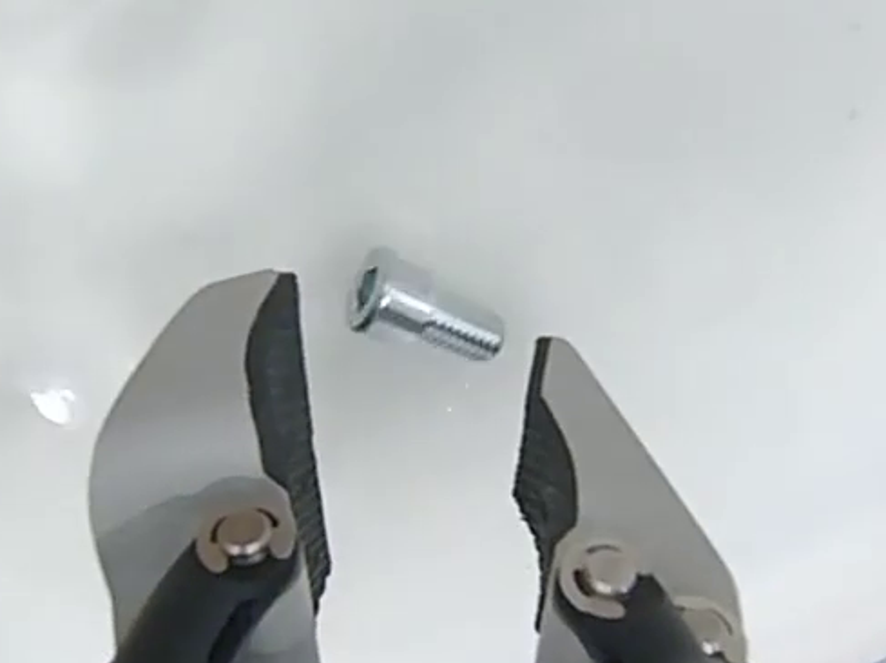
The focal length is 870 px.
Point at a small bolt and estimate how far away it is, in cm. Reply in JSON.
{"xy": [423, 319], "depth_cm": 12.8}
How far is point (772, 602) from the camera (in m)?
0.183
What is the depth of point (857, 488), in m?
0.161
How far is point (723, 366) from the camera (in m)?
0.141
